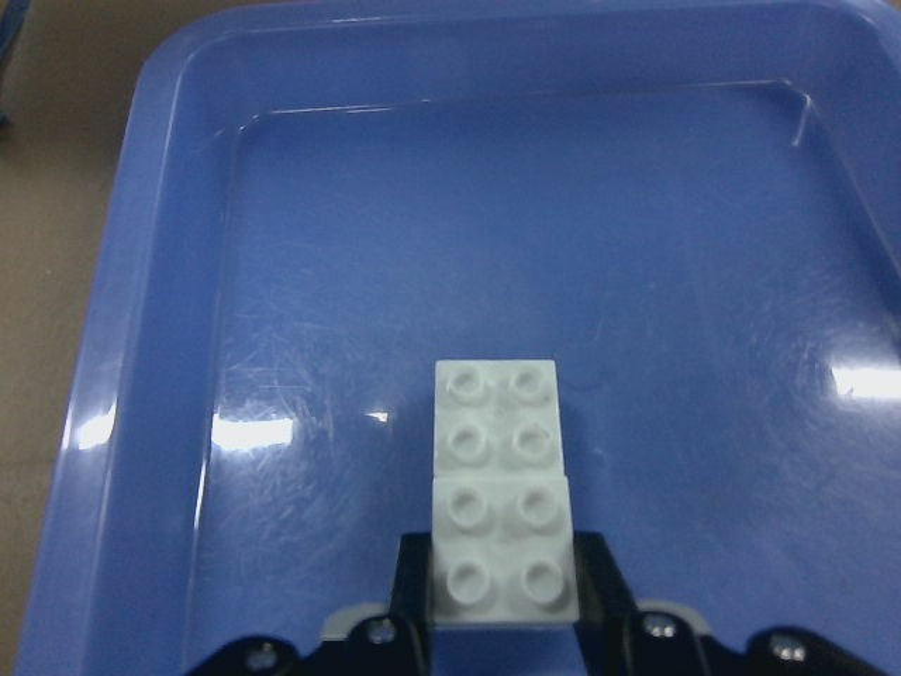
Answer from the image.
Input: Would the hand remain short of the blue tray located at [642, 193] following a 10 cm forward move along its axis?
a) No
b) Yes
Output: a) No
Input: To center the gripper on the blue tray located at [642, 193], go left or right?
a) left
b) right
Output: b) right
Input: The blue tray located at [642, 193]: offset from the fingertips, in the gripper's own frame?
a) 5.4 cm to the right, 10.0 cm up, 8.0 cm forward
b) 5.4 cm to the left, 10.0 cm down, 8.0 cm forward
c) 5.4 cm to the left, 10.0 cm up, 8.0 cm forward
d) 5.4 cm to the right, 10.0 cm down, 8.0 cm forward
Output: a) 5.4 cm to the right, 10.0 cm up, 8.0 cm forward
